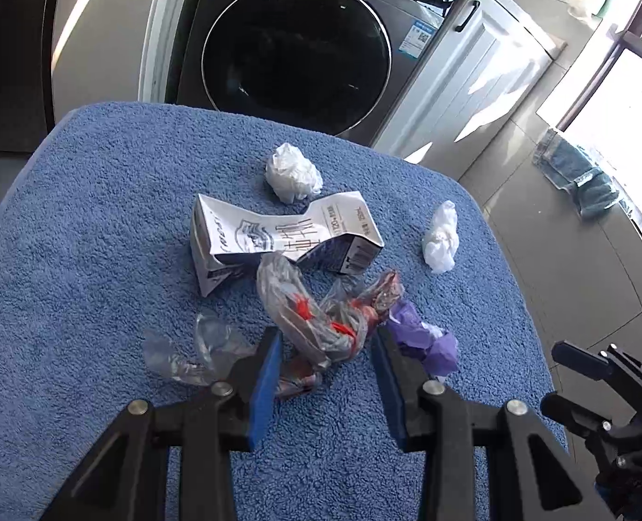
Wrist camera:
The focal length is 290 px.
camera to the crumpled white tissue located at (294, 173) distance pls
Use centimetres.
22.6
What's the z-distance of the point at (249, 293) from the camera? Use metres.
0.183
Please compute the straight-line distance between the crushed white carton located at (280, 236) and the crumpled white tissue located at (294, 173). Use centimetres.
7.2
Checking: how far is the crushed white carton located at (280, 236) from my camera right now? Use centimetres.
18.1
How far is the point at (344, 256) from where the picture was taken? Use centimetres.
21.1
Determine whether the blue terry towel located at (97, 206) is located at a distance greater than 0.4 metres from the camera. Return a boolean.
false
